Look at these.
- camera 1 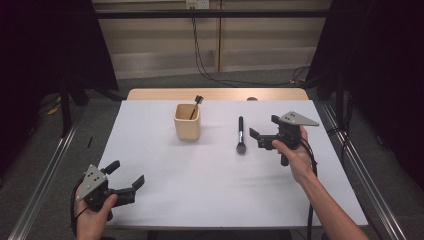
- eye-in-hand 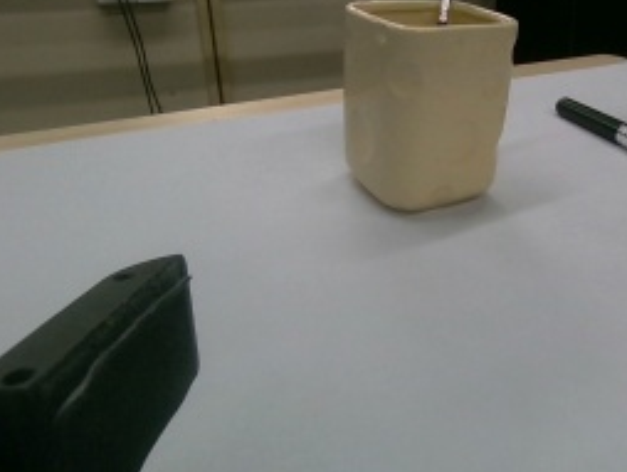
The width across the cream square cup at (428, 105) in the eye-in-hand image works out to 9 cm.
